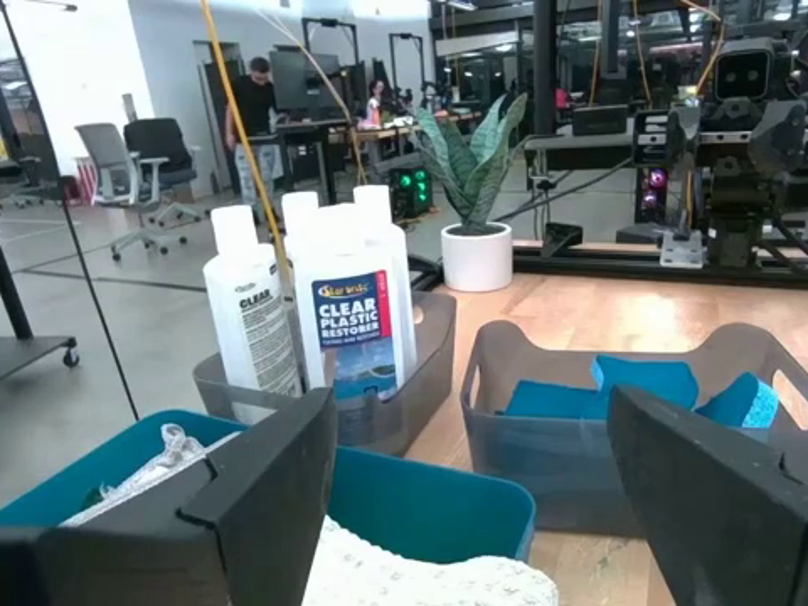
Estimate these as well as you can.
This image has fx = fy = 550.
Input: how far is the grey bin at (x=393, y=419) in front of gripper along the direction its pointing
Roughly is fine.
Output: Looks like 23 cm.
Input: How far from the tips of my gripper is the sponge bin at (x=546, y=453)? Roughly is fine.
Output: It measures 23 cm.
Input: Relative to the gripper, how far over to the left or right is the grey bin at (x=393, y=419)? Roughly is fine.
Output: My estimate is 3 cm to the left.
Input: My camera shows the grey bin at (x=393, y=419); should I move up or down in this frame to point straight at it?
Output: Down, as the camera sees it.
